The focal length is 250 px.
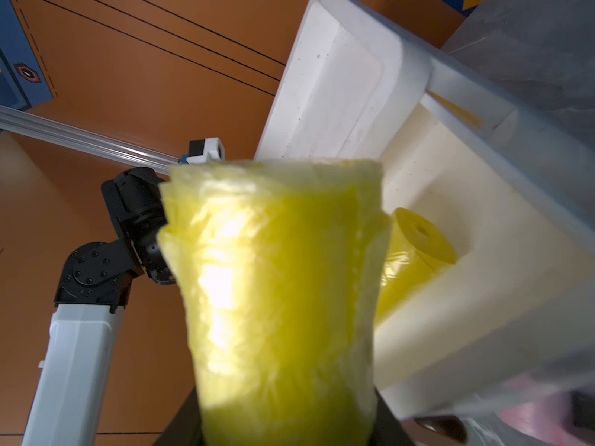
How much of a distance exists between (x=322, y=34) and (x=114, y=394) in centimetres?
72.7

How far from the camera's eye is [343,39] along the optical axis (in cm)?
25.7

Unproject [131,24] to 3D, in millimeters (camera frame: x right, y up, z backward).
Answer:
(-319, 354, -452)

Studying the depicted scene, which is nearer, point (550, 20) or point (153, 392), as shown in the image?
point (550, 20)

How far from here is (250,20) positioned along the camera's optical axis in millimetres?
448

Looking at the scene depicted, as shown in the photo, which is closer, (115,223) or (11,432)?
(115,223)

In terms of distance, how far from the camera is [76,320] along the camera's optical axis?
0.251m

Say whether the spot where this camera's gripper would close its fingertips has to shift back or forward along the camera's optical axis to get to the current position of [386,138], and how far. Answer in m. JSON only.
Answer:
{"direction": "forward", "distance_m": 0.069}

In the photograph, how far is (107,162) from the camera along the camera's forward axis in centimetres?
69.9

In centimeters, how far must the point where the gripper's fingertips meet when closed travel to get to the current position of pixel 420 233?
13.2

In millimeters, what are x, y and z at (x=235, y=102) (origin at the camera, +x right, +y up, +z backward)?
(-151, 272, -592)

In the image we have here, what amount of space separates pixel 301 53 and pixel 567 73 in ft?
0.965

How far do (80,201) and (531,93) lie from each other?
0.923m

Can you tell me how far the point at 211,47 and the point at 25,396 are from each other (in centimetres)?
74.2

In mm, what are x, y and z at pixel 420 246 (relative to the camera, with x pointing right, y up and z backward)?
(82, -15, -172)

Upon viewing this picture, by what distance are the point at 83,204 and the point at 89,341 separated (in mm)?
544

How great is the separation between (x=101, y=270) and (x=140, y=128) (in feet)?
1.746

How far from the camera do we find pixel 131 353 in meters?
0.556

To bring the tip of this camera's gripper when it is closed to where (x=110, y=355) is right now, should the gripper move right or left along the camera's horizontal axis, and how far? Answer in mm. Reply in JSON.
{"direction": "left", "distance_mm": 203}

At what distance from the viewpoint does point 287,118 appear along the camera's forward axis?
0.343 m

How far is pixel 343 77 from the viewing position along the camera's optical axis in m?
0.238

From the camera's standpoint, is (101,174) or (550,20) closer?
(550,20)

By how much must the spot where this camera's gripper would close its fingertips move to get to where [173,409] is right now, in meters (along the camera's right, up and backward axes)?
(-0.277, -0.344, -0.462)

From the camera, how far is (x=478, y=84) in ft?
0.572

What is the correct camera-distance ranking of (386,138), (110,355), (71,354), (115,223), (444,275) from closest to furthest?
(386,138) → (444,275) → (71,354) → (110,355) → (115,223)

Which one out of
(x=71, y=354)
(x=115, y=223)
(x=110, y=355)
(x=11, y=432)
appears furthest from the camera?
(x=11, y=432)

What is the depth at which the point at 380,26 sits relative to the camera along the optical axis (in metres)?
0.158
